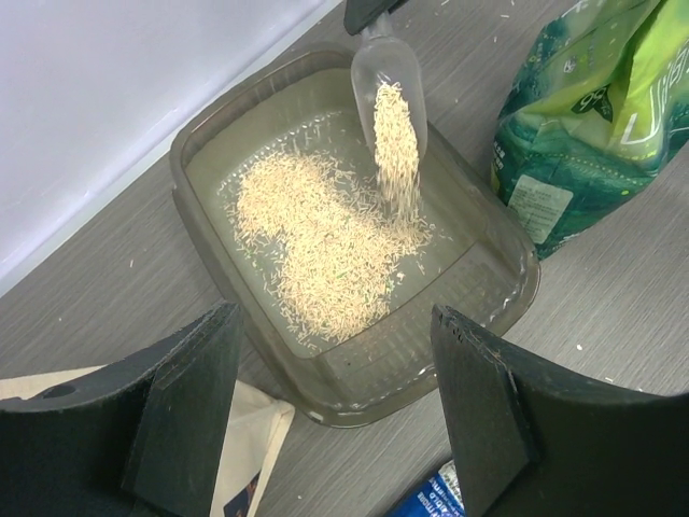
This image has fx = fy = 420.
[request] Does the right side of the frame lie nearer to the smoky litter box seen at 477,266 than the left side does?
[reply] Yes
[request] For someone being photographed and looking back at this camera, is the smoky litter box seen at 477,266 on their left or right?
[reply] Left
